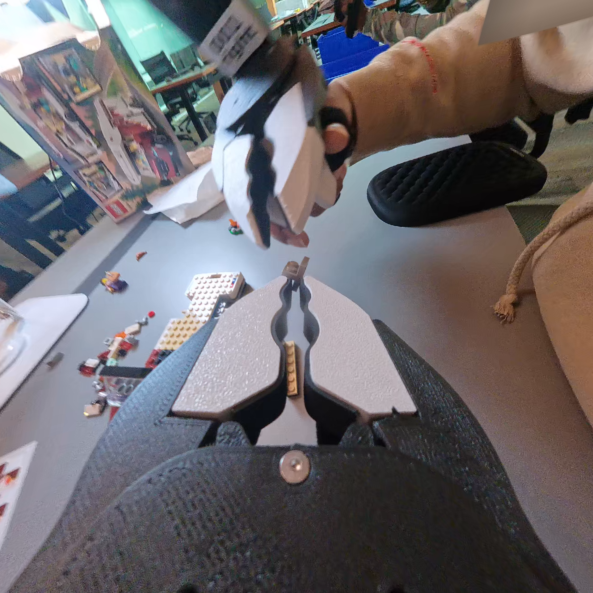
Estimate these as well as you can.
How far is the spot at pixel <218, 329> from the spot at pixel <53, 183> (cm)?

218.9 centimetres.

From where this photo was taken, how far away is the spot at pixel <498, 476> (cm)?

5.2 centimetres.

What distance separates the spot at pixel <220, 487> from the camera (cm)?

4.7 centimetres.

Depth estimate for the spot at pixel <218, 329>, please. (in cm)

9.1 centimetres.

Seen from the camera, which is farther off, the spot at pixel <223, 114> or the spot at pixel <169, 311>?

The spot at pixel <169, 311>.

